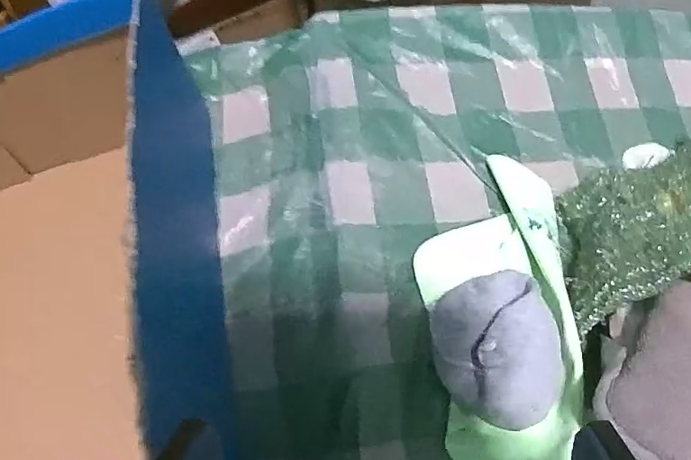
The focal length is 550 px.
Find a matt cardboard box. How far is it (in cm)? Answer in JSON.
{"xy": [4, 311], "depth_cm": 25.9}
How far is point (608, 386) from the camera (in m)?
0.195
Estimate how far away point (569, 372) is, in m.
0.233
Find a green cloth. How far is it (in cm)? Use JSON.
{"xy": [354, 128], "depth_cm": 27.9}
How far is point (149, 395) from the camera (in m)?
0.133
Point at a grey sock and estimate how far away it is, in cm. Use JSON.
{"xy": [495, 331], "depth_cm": 20.5}
